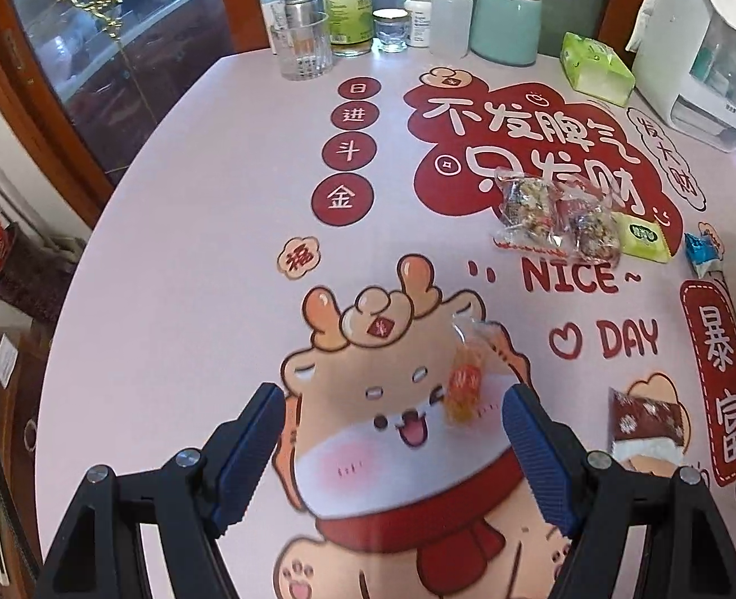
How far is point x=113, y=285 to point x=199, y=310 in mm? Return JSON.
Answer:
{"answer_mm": 120}
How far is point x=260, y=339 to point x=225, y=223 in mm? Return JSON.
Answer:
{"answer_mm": 123}
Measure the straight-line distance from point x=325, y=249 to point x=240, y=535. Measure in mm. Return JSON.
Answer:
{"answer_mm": 220}
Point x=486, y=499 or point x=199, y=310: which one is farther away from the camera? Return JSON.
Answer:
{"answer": "point x=199, y=310"}
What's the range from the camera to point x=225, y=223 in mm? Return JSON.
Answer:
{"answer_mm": 291}
